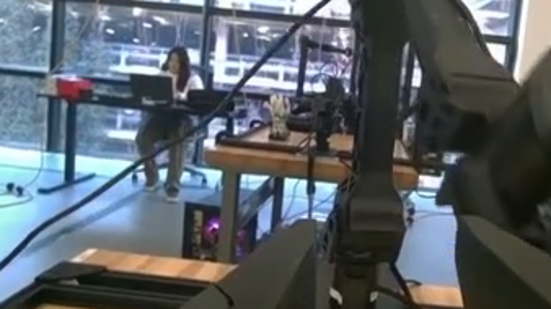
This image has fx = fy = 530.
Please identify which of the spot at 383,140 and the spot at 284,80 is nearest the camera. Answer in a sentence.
Of the spot at 383,140 and the spot at 284,80, the shallower in depth is the spot at 383,140.

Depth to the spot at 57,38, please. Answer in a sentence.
The z-distance from the camera to the spot at 57,38 is 4.84 m.

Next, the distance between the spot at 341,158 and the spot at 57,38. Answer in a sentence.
The distance of the spot at 341,158 from the spot at 57,38 is about 3.80 m.

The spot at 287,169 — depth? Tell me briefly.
The camera depth at the spot at 287,169 is 1.89 m.

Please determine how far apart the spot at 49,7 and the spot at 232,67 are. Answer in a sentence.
Measured point to point, the spot at 49,7 and the spot at 232,67 are 1.68 m apart.

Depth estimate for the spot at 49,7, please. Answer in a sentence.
In this image, the depth of the spot at 49,7 is roughly 4.82 m.

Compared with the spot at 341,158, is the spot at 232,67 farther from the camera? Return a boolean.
true

